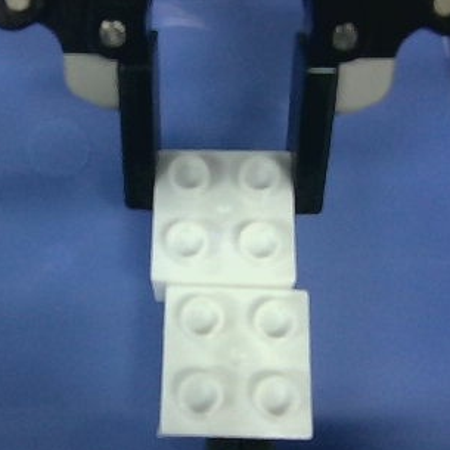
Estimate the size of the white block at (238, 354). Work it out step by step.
Actual size ≈ 3.0 cm
Opposite edges: (235, 436), (241, 288)
Apparent size = √((241 - 235)² + (436 - 288)²) = 148 px
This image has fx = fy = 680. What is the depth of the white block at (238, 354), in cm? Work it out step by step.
Depth = focal length × actual size / apparent size = 680 × 3.0 / 148 = 13.8 cm
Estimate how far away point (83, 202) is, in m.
0.17
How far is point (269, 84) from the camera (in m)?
0.19
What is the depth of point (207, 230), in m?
0.15
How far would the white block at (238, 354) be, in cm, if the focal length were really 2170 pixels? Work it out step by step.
Depth = focal length × actual size / apparent size = 2170 × 3.0 / 148 = 44.0 cm
